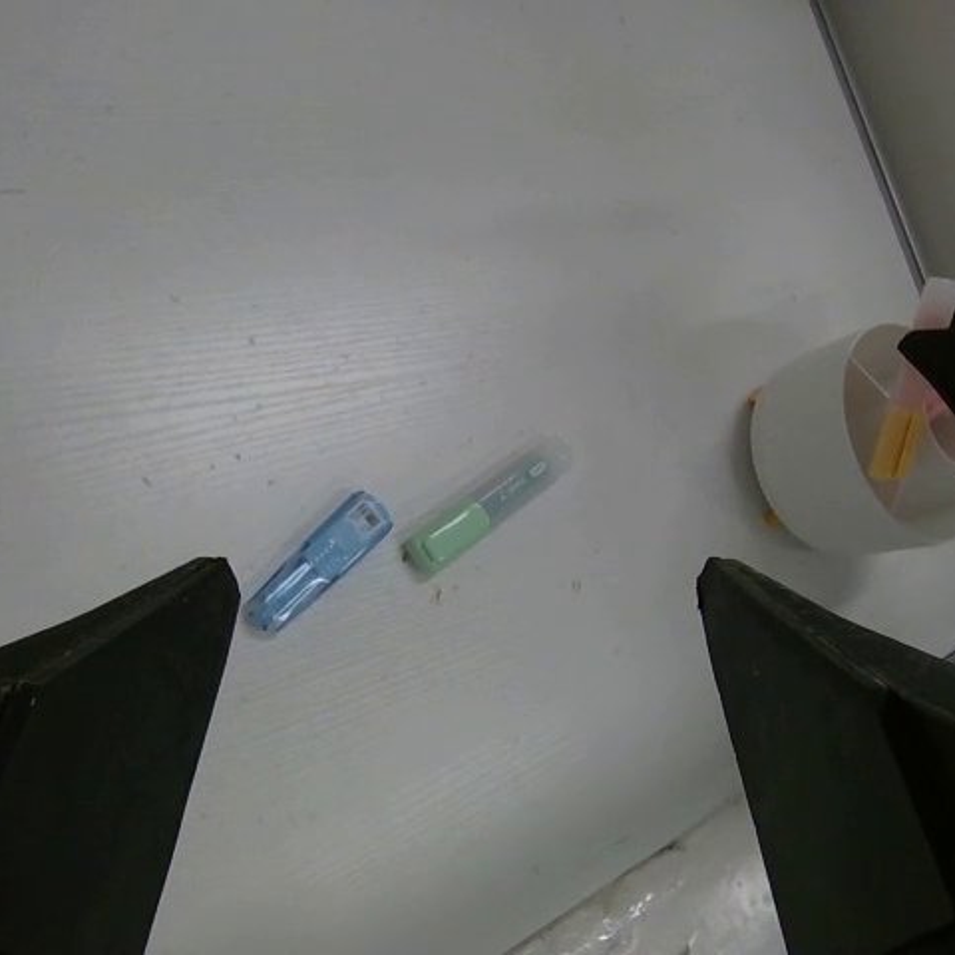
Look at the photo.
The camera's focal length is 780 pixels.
* **the blue marker at pixel [361, 522] distance from fingertips (cm):** 24.7
* **the green marker at pixel [476, 516] separation from fingertips (cm):** 27.2
